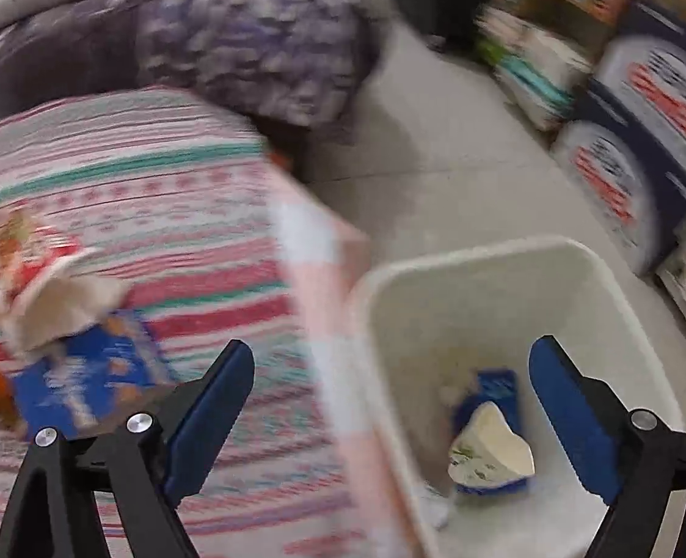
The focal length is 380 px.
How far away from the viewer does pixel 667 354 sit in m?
0.506

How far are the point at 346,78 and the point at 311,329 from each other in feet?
1.181

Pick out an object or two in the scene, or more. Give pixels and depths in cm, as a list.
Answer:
- white plastic square wastebasket [630, 327]: 23.7 cm
- blue carton [498, 389]: 38.5 cm
- flat blue packet [87, 375]: 17.0 cm

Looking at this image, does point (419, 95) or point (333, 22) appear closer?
point (333, 22)

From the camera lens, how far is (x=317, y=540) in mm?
156

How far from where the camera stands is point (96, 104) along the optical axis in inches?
12.77

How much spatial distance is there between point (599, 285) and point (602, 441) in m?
0.264

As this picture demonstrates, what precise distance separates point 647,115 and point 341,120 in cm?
58.2

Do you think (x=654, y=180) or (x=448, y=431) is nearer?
(x=448, y=431)

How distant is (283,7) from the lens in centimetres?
35.9

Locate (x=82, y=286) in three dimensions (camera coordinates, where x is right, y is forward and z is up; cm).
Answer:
(-18.1, 21.4, -1.0)

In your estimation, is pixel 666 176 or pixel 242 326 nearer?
pixel 242 326

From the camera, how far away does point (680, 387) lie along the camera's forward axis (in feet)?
1.539

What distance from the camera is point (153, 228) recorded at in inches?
9.73

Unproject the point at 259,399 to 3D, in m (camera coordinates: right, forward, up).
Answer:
(-0.046, 0.195, -0.065)

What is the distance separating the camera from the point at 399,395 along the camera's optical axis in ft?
1.211

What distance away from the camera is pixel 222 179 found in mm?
280

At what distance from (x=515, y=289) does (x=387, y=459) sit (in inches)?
7.47
